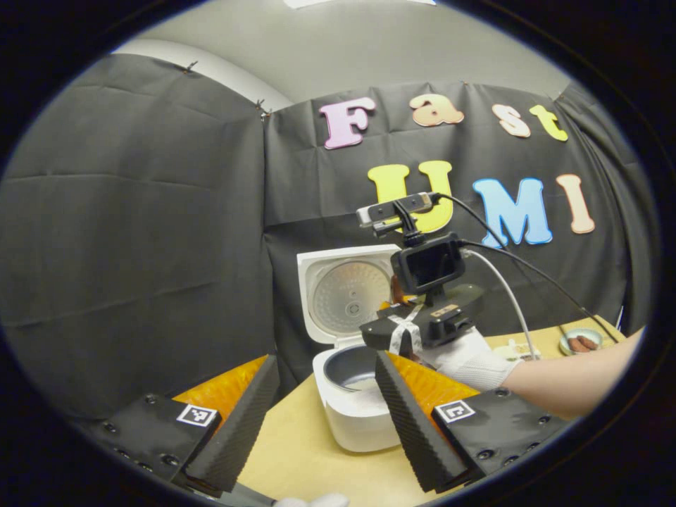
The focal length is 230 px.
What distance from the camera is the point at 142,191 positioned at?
0.492 metres

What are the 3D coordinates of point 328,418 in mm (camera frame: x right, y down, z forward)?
(-10, 339, 303)

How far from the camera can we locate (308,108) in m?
1.034

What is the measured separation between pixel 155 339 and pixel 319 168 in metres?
1.048

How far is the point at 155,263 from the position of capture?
54.7 cm

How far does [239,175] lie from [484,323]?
53.30 inches

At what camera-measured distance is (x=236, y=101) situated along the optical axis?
0.870m

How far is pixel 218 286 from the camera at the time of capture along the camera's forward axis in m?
0.777

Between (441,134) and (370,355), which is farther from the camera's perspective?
(441,134)

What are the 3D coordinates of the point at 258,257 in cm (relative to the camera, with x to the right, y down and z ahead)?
(-36.9, 2.0, 100.2)

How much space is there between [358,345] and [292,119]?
1.292 meters

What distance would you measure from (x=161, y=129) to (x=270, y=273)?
2.946 feet

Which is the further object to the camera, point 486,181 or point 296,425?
point 486,181

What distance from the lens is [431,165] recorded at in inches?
32.76

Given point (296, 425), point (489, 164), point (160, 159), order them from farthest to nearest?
1. point (489, 164)
2. point (160, 159)
3. point (296, 425)

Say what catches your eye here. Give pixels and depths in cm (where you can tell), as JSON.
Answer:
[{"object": "tan table", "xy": [294, 451]}, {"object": "white rice cooker", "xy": [358, 415], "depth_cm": 25.6}]

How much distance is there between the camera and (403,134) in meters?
0.876

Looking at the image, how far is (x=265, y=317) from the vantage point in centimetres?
98.3
